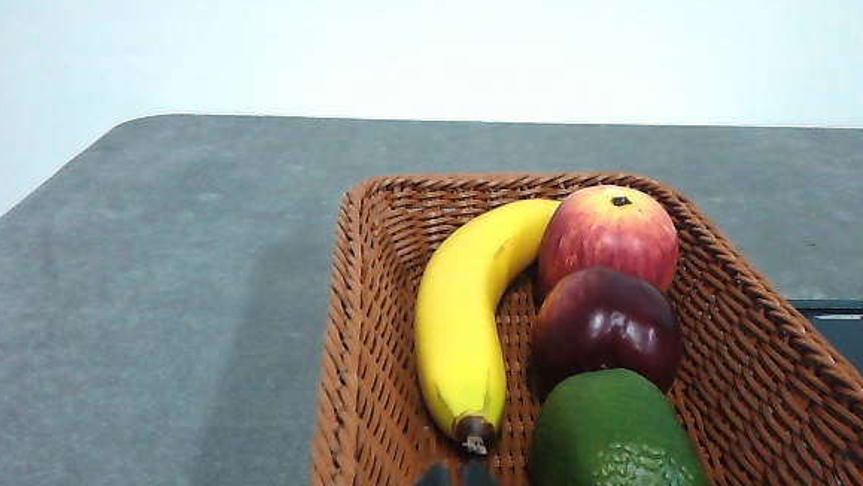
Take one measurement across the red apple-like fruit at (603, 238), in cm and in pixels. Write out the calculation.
Actual span ≈ 6.6 cm
Edge pixels: (542, 241), (677, 236)
Span in the image = √((677 − 542)² + (241 − 236)²) = 135 px
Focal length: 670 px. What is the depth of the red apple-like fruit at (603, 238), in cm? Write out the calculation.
Distance = focal length × actual span / span in the image = 670 × 6.6 / 135 = 32.8 cm
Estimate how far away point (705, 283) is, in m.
0.330
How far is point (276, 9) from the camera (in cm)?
63.9
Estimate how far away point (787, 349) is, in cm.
27.2
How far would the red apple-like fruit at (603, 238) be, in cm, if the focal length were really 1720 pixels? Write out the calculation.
Distance = focal length × actual span / span in the image = 1720 × 6.6 / 135 = 84.1 cm
